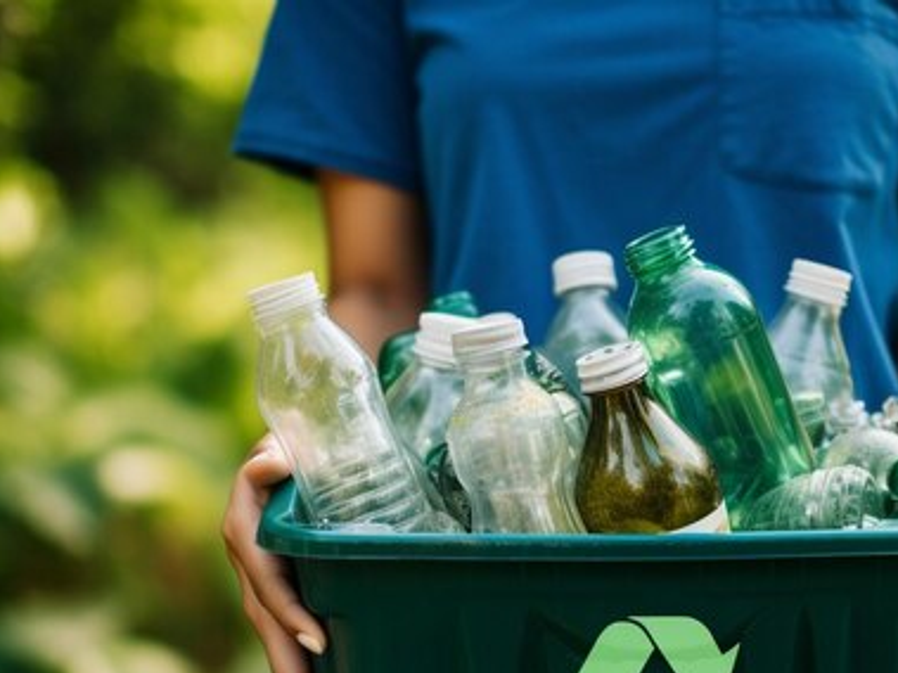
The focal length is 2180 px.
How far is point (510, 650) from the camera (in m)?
0.950
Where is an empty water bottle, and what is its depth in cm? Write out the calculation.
Location: (332, 415)
Edges: (266, 285), (387, 527)
Apparent size = sqrt((387 - 266)^2 + (527 - 285)^2) = 271 px
True size ≈ 12.6 cm
Depth = focal length * true size / apparent size = 2180 * 12.6 / 271 = 101.4 cm
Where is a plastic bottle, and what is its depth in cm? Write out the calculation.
Location: (714, 366)
Edges: (650, 233), (773, 486)
Apparent size = sqrt((773 - 650)^2 + (486 - 233)^2) = 281 px
True size ≈ 13.3 cm
Depth = focal length * true size / apparent size = 2180 * 13.3 / 281 = 103.2 cm
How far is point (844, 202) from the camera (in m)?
1.158
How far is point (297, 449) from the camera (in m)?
1.037
